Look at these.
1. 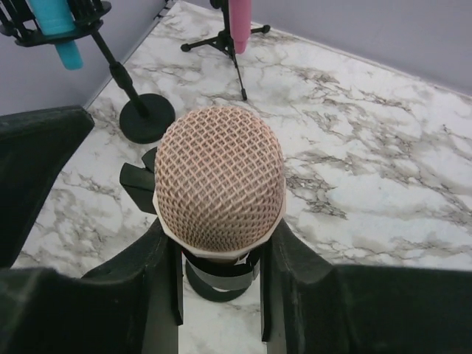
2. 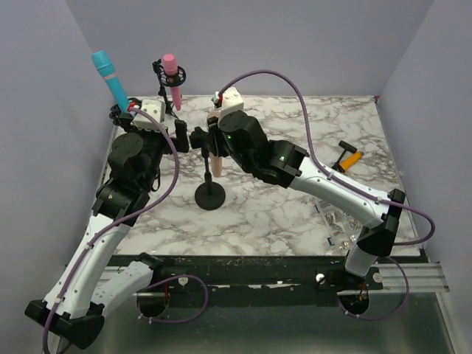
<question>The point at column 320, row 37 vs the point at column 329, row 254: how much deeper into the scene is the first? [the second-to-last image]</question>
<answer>approx. 6.0 in</answer>
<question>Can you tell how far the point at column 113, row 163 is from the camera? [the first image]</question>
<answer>approx. 21.4 in</answer>
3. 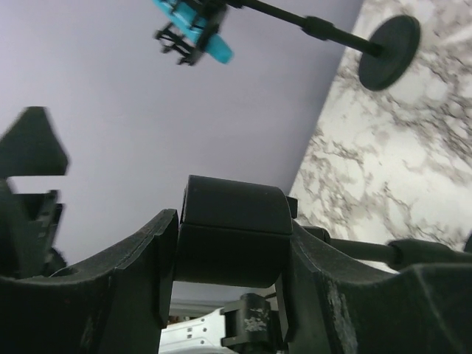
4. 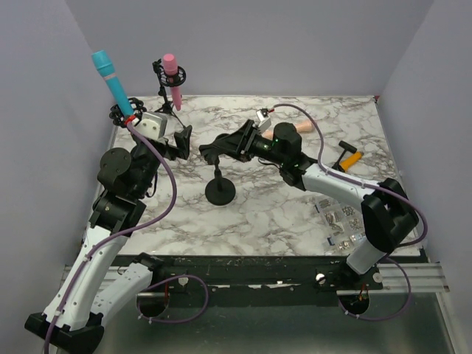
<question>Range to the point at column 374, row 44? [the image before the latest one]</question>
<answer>approx. 16.8 in</answer>
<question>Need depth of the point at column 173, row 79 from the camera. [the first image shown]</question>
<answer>approx. 24.0 in</answer>
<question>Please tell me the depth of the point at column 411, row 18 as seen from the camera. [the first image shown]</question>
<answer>approx. 19.3 in</answer>
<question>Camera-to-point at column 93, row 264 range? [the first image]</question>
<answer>approx. 18.8 in</answer>
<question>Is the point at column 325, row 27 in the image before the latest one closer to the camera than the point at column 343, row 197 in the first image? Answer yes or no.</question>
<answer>yes</answer>
